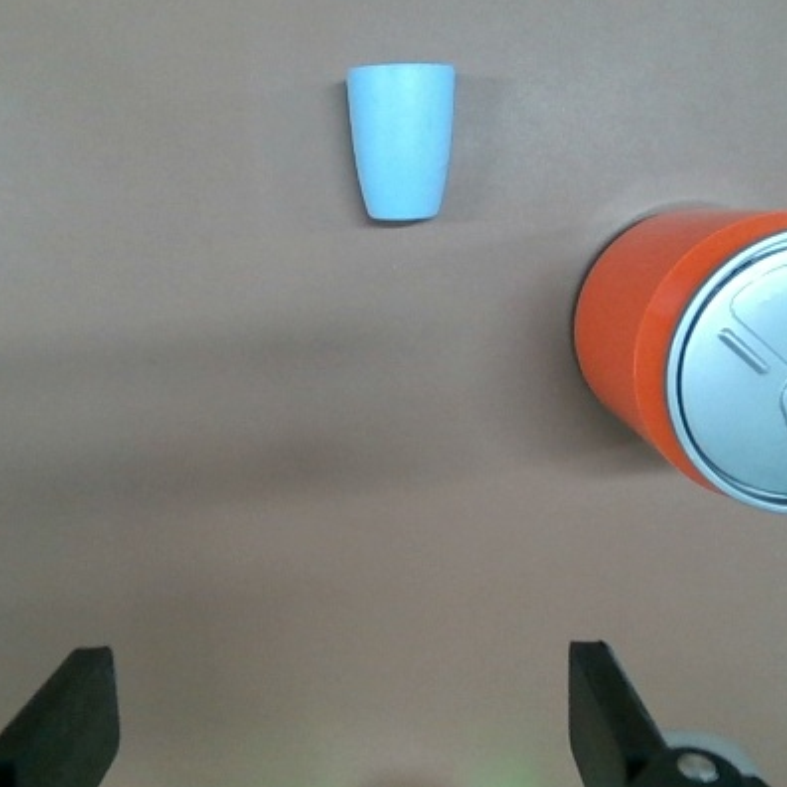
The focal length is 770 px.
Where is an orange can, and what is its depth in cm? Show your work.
Position in the image: (780, 346)
Endpoints: (765, 507), (771, 211)
Apparent span = sqrt((771 - 765)**2 + (507 - 211)**2) = 296 px
Physical span ~ 17.1 cm
Distance from the camera = focal length * physical span / apparent span = 770 * 17.1 / 296 = 44.5 cm
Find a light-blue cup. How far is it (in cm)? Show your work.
Position in the image: (400, 102)
Endpoints: (401, 64), (401, 221)
Apparent span = 221 - 64 = 157 px
Physical span ~ 10.8 cm
Distance from the camera = focal length * physical span / apparent span = 770 * 10.8 / 157 = 53.0 cm
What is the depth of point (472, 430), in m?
0.65
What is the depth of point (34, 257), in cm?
62.4
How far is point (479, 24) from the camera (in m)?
0.58
